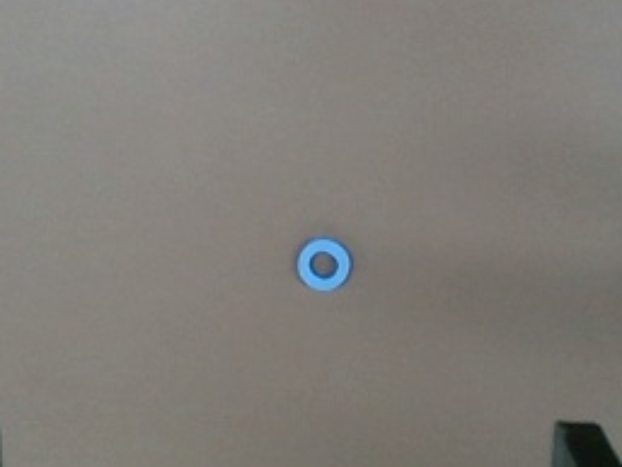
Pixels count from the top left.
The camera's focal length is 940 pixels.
**Question:** distance from camera to the surface at [286, 66]? A rough figure will do.
**Answer:** approx. 58 cm

**Question:** distance from camera to the surface at [412, 143]? A rough figure will do.
**Answer:** approx. 59 cm

**Question:** distance from camera to the surface at [136, 42]? A rough figure will do.
**Answer:** approx. 58 cm

